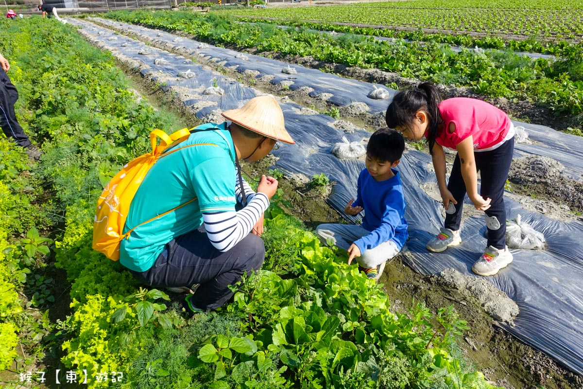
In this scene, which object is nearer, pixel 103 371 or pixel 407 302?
pixel 103 371

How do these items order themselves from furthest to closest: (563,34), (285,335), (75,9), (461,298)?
(75,9), (563,34), (461,298), (285,335)

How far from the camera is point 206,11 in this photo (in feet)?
101

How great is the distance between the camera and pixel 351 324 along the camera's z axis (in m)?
2.17

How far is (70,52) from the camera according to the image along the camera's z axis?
9125 mm

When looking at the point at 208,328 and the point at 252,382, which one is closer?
the point at 252,382

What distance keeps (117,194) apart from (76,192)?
1.78 metres

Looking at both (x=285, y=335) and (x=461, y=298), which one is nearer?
(x=285, y=335)

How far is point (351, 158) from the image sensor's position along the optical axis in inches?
174

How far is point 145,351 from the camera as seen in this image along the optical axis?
6.48ft

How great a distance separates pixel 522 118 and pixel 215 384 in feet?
21.6

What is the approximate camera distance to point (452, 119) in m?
2.26

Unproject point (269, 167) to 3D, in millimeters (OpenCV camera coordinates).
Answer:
(-299, -366, 4582)

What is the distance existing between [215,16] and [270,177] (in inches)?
820

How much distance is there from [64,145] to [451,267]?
4.57 meters

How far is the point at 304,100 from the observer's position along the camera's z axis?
6.95m

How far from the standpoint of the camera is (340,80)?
7648mm

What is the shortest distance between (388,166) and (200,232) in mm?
1520

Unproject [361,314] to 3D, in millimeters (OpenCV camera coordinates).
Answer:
(475, 816, 2258)

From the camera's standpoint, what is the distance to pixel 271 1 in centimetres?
4356

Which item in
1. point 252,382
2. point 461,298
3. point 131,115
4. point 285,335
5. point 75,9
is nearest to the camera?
point 252,382

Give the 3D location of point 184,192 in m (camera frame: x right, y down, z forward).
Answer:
(-0.61, -0.01, 1.89)

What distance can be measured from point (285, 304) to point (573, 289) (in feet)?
7.23
